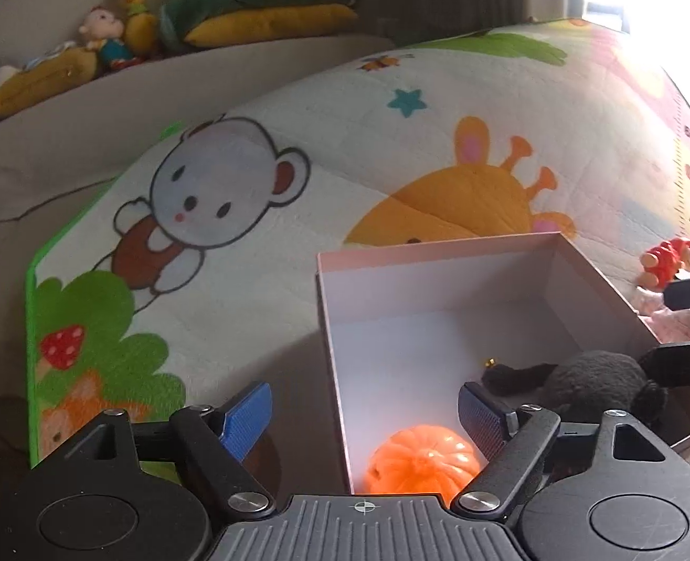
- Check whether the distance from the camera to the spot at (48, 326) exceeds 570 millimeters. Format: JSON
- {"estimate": false}
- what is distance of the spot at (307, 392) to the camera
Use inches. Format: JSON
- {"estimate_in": 10.5}
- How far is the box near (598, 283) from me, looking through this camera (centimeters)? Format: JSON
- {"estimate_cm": 23.9}
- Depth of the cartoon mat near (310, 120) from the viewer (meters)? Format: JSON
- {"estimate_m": 0.427}
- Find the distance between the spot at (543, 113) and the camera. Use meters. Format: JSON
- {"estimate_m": 0.387}
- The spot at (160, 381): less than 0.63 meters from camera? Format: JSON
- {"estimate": true}
